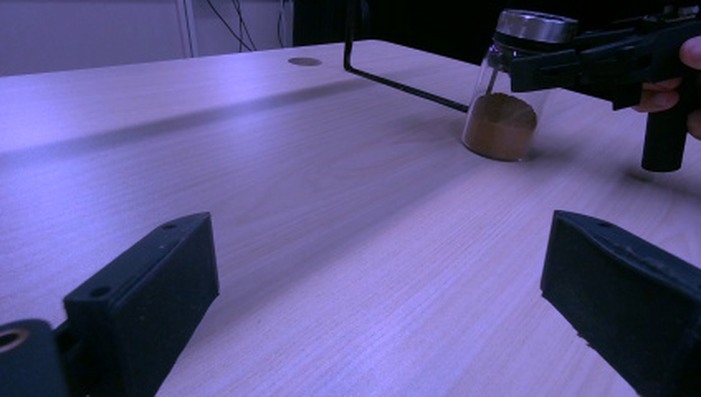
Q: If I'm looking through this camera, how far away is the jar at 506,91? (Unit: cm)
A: 27.3 centimetres
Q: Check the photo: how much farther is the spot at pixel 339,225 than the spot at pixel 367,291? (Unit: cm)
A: 4.0 centimetres
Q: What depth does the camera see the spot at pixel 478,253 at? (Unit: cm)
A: 19.8 centimetres
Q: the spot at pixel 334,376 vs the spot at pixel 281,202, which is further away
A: the spot at pixel 281,202
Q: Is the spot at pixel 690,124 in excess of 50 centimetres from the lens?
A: no
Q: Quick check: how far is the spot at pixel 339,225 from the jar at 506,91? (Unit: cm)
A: 17.2 centimetres
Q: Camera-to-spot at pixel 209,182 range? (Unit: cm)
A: 23.3 centimetres
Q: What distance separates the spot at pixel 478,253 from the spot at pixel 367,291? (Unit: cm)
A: 7.1 centimetres
